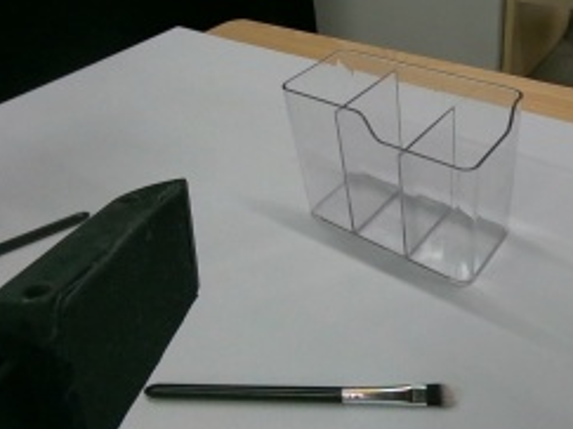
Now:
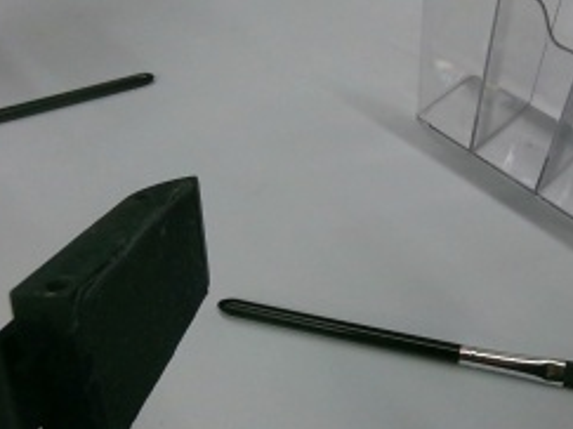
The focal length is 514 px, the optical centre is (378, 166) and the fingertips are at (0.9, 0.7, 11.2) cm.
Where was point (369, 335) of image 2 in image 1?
[269, 394]
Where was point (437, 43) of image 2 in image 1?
[309, 155]
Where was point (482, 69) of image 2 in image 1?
[342, 169]
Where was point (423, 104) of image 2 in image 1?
[313, 202]
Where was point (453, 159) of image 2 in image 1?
[340, 241]
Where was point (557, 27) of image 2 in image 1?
[379, 130]
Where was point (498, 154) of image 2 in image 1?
[377, 232]
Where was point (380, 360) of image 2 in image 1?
[278, 412]
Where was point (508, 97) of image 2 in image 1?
[386, 186]
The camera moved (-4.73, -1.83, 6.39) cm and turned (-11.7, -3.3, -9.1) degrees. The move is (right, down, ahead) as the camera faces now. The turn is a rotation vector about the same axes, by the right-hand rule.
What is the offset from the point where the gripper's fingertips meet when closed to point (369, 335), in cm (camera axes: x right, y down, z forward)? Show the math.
Same point in image 1: (269, 394)
Lens distortion: small
With the camera's turn undone = (269, 394) rotated by (11.7, 3.3, 9.1) degrees = (281, 260)
Disparity in x = 281 - 369 = -88 px
Pixels from centre = 281 - 378 = -97 px
Depth = (focal length * move right - pixels from centre * move ahead) / disparity = (514 * (-4.73) - (-97) * 6.39) / (-88) = (-2431.22 - (-619.83)) / (-88) = -1811.39 / (-88) = 20.6 cm
Right of the camera = (x - centre x) * depth / focal length = (369 - 378) * 20.6 / 514 = -0.4 cm
Down from the camera = (y - centre y) * depth / focal length = (335 - 166) * 20.6 / 514 = 6.8 cm
Offset = (right, down, depth) - fingertips = (-0.4, 6.8, 20.6) - (0.9, 0.7, 11.2) = (-1.3, 6.1, 9.4) cm
Would the fingertips close on that exact spot? no
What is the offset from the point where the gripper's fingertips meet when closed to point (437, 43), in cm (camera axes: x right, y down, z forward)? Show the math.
Same point in image 1: (309, 155)
Lens distortion: small
With the camera's turn undone = (309, 155) rotated by (11.7, 3.3, 9.1) degrees = (349, 40)
Disparity in x = 349 - 437 = -88 px
Pixels from centre = 349 - 378 = -29 px
Depth = (focal length * move right - pixels from centre * move ahead) / disparity = (514 * (-4.73) - (-29) * 6.39) / (-88) = (-2431.22 - (-185.31)) / (-88) = -2245.91 / (-88) = 25.5 cm
Right of the camera = (x - centre x) * depth / focal length = (437 - 378) * 25.5 / 514 = 2.9 cm
Down from the camera = (y - centre y) * depth / focal length = (43 - 166) * 25.5 / 514 = -6.1 cm
Offset = (right, down, depth) - fingertips = (2.9, -6.1, 25.5) - (0.9, 0.7, 11.2) = (2.0, -6.8, 14.3) cm
Would the fingertips close on that exact spot? no
